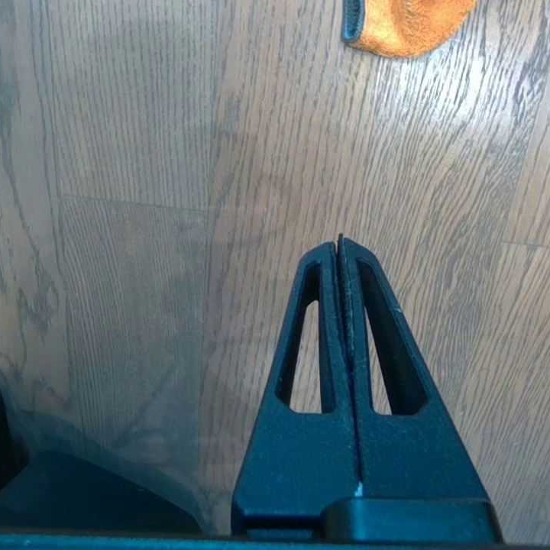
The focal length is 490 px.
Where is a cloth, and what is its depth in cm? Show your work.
Pixel: (406, 27)
Edge pixels: (342, 29), (458, 29)
Span in the image = 458 − 342 = 116 px
Actual span ≈ 8.4 cm
Depth = focal length × actual span ÷ span in the image = 490 × 8.4 ÷ 116 = 35.5 cm
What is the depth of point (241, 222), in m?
0.425
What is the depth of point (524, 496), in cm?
54.0
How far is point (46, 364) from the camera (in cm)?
48.3
